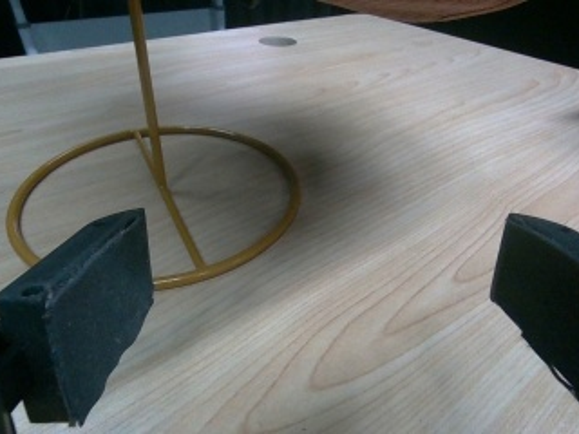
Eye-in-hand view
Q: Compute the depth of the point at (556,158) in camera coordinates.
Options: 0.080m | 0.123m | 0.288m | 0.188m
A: 0.288m
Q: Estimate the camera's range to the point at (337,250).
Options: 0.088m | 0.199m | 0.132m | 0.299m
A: 0.199m
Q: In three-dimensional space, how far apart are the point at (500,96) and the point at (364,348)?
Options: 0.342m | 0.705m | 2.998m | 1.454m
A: 0.342m
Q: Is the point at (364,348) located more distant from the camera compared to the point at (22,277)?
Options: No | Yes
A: Yes
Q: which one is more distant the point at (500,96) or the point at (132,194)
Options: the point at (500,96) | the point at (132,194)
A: the point at (500,96)
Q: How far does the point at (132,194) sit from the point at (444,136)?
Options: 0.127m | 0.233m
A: 0.233m
